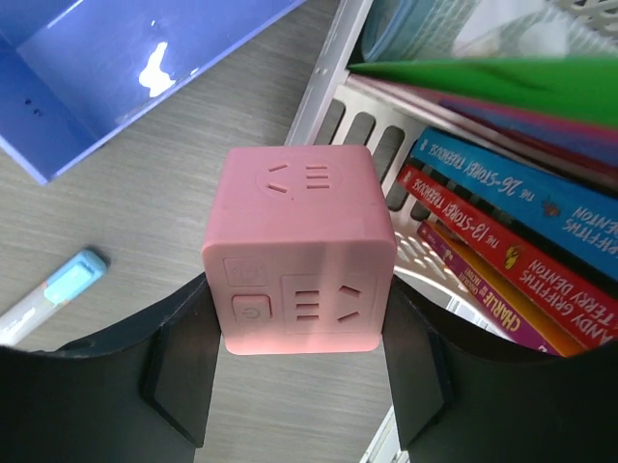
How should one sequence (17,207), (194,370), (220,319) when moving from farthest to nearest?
(17,207)
(220,319)
(194,370)

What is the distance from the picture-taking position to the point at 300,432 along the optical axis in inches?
15.30

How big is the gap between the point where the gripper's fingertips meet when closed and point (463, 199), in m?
0.12

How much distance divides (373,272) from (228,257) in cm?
4.4

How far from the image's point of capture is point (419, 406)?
9.7cm

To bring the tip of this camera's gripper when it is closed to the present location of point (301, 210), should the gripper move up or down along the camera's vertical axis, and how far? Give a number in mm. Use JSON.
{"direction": "up", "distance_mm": 24}

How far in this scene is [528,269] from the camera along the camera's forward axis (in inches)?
6.35

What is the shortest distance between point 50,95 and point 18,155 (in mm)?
75

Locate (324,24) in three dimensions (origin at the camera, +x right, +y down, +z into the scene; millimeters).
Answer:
(9, -133, 242)

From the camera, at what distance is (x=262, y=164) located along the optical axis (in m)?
0.14

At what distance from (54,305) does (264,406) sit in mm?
207

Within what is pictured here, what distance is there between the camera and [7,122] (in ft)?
0.62

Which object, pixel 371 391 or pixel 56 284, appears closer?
pixel 56 284

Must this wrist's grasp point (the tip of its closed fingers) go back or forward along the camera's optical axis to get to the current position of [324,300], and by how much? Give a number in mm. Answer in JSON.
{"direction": "back", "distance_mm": 26}

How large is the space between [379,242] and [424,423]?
0.05m

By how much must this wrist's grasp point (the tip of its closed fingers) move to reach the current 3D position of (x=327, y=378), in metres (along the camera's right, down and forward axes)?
(0.019, 0.124, 0.213)

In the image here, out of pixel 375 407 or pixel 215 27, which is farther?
pixel 375 407

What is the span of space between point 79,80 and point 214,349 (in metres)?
0.21

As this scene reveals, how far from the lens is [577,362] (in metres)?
0.04

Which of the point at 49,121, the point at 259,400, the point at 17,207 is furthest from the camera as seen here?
the point at 259,400

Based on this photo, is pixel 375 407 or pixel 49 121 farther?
pixel 375 407

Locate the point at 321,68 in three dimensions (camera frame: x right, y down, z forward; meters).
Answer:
(0.006, -0.097, 0.225)

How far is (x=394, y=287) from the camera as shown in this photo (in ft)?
0.41

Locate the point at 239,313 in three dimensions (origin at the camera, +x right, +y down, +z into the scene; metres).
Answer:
(-0.023, 0.027, 0.126)

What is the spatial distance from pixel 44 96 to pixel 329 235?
22.4 cm

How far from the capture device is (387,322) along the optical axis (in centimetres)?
13.5

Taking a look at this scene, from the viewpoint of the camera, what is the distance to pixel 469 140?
0.21 meters
